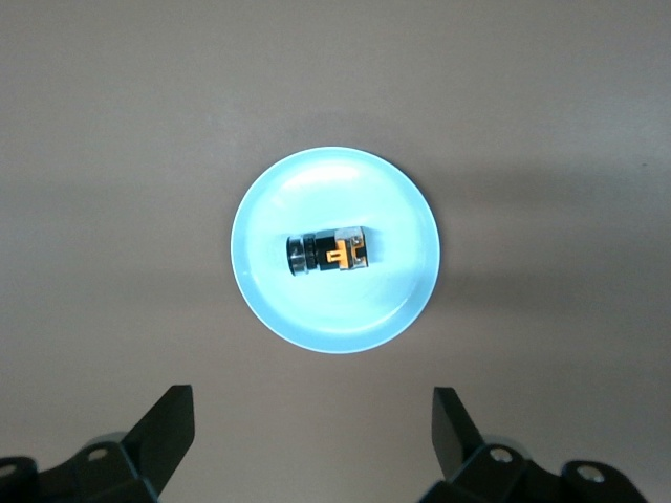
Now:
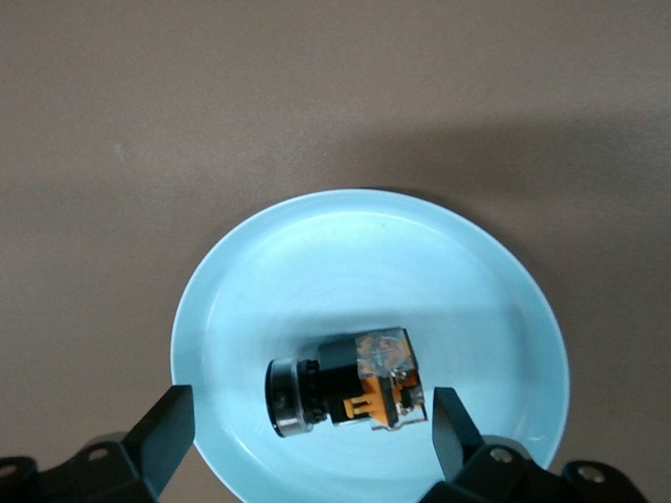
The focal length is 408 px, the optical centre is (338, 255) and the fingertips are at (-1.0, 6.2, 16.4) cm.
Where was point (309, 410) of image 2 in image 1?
[308, 258]
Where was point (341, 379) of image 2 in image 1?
[326, 242]
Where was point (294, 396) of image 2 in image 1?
[301, 250]
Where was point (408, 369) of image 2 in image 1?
[360, 238]
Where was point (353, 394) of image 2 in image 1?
[331, 249]
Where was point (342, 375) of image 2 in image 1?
[326, 240]
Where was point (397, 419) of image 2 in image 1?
[353, 265]
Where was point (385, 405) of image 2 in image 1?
[347, 255]
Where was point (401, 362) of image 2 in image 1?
[357, 235]
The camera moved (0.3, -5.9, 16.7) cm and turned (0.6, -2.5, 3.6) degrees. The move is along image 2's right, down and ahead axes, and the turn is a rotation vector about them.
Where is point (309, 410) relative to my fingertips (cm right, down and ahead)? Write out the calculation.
Same point in image 1: (308, 258)
Lens distortion: small
Corrected for the turn = (308, 258) rotated by (-0.6, 2.5, -3.6) degrees = (326, 264)
Shift in y = 264 - 410 = -146 px
Pixels from centre = 264 - 255 = 9 px
Depth = (focal length * move down - pixels from centre * move ahead) / shift = (408 * (-5.9) - 9 * 16.7) / (-146) = (-2407.2 - 150.3) / (-146) = -2557.5 / (-146) = 17.5 cm
Right of the camera = (x - centre x) * depth / focal length = (309 - 338) * 17.5 / 408 = -1.2 cm
Down from the camera = (y - centre y) * depth / focal length = (410 - 255) * 17.5 / 408 = 6.6 cm
Offset = (right, down, depth) - fingertips = (-1.2, 6.6, 17.5) - (-1.0, 6.2, 16.4) = (-0.2, 0.4, 1.1) cm
Between the fingers? maybe
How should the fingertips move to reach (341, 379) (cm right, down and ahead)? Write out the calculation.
Same point in image 1: (326, 242)
Lens distortion: small
Corrected for the turn = (326, 242) rotated by (-0.6, 2.5, -3.6) degrees = (343, 246)
Shift in y = 246 - 379 = -133 px
Pixels from centre = 246 - 255 = -9 px
Depth = (focal length * move down - pixels from centre * move ahead) / shift = (408 * (-5.9) - (-9) * 16.7) / (-133) = (-2407.2 - (-150.3)) / (-133) = -2256.9 / (-133) = 17.0 cm
Right of the camera = (x - centre x) * depth / focal length = (341 - 338) * 17.0 / 408 = 0.1 cm
Down from the camera = (y - centre y) * depth / focal length = (379 - 255) * 17.0 / 408 = 5.2 cm
Offset = (right, down, depth) - fingertips = (0.1, 5.2, 17.0) - (-1.0, 6.2, 16.4) = (1.1, -1.0, 0.6) cm
Between the fingers? maybe
